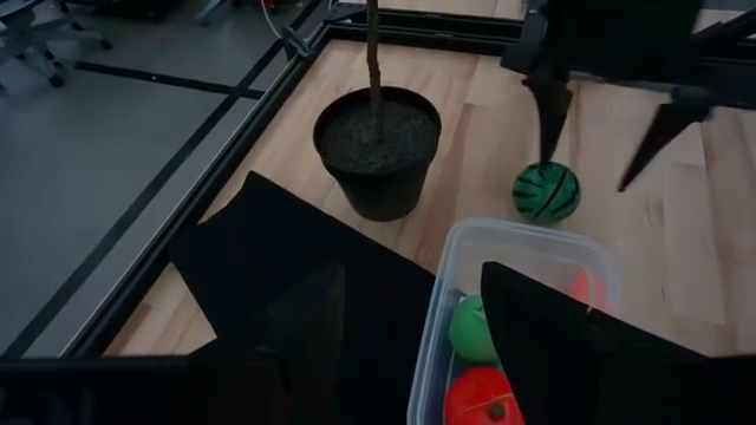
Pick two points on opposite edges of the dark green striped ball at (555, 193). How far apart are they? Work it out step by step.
Physical size ≈ 6.4 cm
Endpoints: (513, 193), (580, 193)
Size in pixels = 580 - 513 = 67 px
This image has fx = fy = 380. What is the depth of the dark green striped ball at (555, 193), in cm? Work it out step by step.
Distance from the camera = focal length × physical size / size in pixels = 380 × 6.4 / 67 = 36.3 cm
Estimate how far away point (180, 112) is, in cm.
200.8
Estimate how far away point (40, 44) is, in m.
2.267
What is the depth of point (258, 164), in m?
0.491
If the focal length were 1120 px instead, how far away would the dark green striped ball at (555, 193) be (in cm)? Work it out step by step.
Distance from the camera = focal length × physical size / size in pixels = 1120 × 6.4 / 67 = 107.0 cm
